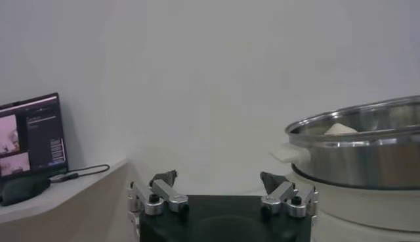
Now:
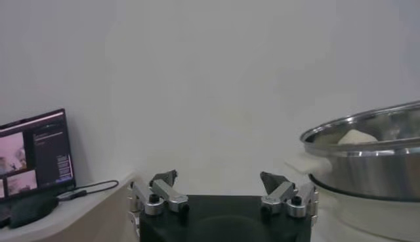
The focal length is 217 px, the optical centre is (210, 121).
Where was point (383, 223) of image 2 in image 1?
[355, 209]
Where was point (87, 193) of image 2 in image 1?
[79, 175]
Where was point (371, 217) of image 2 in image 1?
[345, 204]
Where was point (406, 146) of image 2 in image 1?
[380, 138]
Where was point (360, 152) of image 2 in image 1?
[338, 143]
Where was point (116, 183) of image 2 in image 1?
[107, 167]
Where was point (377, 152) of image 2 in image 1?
[353, 143]
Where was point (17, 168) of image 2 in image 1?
[9, 150]
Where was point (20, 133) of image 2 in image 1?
[13, 116]
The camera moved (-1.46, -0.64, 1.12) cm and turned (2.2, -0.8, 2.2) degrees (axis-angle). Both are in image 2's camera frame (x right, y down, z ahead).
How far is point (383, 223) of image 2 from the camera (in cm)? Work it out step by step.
Same point in image 1: (355, 209)
Lens distortion: small
Without the rotation = (355, 209) rotated by (-2.2, 0.8, -2.2) degrees = (365, 214)
Parallax in x = 365 − 383 = -18 px
Pixels from centre = 365 − 210 = 155 px
Depth = (focal length × move right − pixels from centre × move ahead) / parallax = (217 × (-1.46) − 155 × 1.12) / (-18) = (-316.82 − 173.6) / (-18) = -490.42 / (-18) = 27.2 cm
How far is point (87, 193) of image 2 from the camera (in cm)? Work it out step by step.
Same point in image 1: (79, 175)
Lens distortion: small
Without the rotation = (79, 175) rotated by (-2.2, 0.8, -2.2) degrees = (84, 188)
Parallax in y = 188 − 193 = -5 px, too small to triangulate
Depth by eye ≈ 53.4 cm
